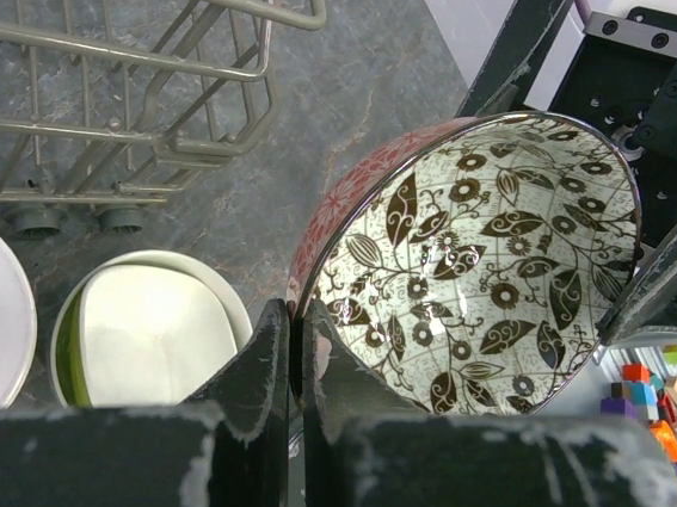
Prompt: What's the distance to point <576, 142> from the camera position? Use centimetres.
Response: Approximately 14.4 centimetres

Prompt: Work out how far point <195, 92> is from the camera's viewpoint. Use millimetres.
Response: Approximately 413 millimetres

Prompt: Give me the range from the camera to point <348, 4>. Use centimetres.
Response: Approximately 57.0 centimetres

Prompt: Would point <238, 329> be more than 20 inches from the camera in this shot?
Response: No

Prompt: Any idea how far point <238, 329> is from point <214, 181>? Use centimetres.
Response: Approximately 13.8 centimetres

